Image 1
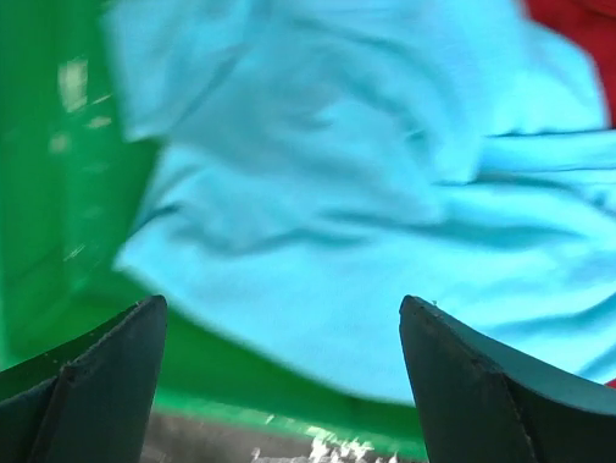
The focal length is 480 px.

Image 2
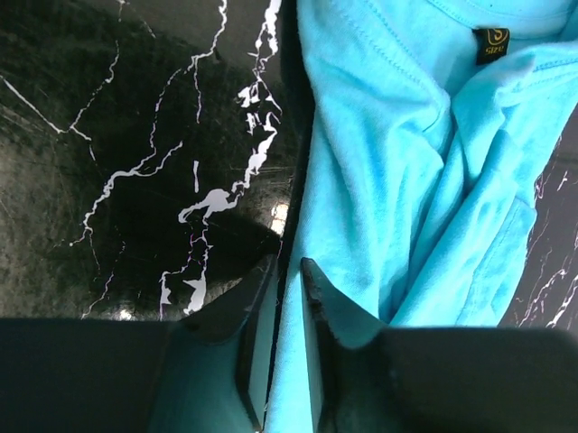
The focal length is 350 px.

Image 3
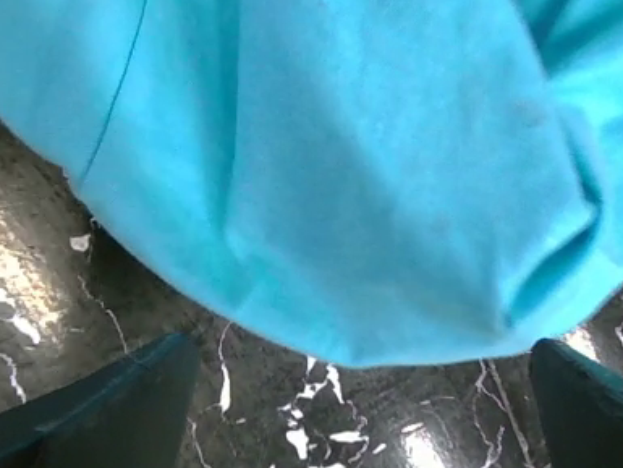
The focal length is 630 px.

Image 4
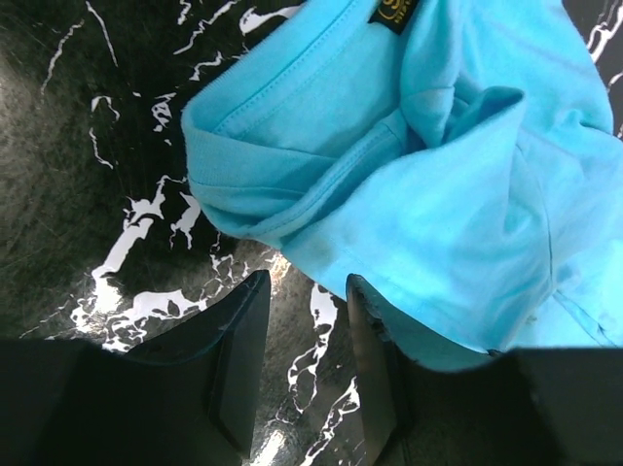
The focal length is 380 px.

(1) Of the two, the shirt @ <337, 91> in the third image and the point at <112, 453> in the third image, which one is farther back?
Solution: the shirt @ <337, 91> in the third image
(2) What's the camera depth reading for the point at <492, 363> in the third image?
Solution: ~26.2 centimetres
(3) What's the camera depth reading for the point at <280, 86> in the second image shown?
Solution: ~13.0 centimetres
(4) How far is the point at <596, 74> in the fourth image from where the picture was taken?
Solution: ~20.8 centimetres
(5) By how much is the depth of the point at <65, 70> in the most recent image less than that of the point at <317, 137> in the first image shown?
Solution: 8.2 centimetres
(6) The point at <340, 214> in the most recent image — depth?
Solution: ~15.1 centimetres
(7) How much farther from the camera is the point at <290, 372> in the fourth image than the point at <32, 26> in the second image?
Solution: 10.9 centimetres
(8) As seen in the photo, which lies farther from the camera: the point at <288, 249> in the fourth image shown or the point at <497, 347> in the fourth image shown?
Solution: the point at <497, 347> in the fourth image shown
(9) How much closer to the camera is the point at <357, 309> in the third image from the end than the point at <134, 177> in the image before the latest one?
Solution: 8.3 centimetres
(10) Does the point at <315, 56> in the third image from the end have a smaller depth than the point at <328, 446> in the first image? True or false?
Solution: true
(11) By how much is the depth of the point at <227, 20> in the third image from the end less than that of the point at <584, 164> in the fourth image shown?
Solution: 12.2 centimetres
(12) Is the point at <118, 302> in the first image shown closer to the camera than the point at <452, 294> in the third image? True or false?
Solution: false
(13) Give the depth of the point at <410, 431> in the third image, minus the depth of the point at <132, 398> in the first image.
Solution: 14.4 centimetres
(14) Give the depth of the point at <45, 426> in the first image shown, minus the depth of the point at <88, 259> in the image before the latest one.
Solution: -13.5 centimetres
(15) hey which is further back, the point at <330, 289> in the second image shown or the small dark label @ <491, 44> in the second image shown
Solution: the small dark label @ <491, 44> in the second image shown
